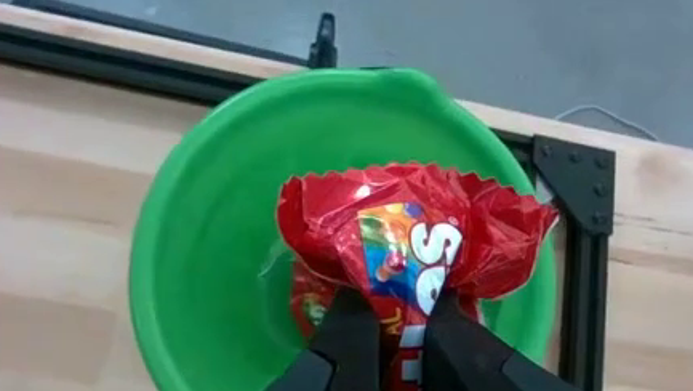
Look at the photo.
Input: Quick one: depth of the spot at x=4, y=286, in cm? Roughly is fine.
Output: 31 cm
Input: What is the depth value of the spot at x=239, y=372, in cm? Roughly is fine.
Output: 22 cm
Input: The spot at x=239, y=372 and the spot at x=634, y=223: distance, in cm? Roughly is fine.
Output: 30 cm
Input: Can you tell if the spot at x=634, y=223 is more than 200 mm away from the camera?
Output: Yes
